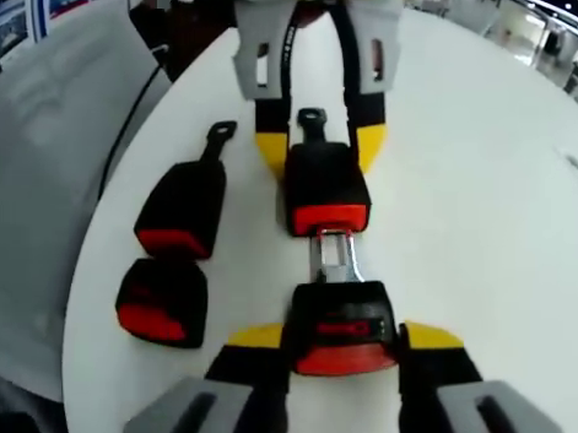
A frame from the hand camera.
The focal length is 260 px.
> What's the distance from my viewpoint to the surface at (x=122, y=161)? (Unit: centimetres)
24.1 centimetres
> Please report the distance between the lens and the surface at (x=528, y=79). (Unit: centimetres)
45.6 centimetres
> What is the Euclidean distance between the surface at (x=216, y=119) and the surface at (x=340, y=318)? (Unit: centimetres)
24.4 centimetres
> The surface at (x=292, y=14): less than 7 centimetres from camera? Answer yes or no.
no
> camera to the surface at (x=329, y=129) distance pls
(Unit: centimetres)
24.4 centimetres
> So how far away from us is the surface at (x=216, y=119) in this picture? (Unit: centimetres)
26.9 centimetres
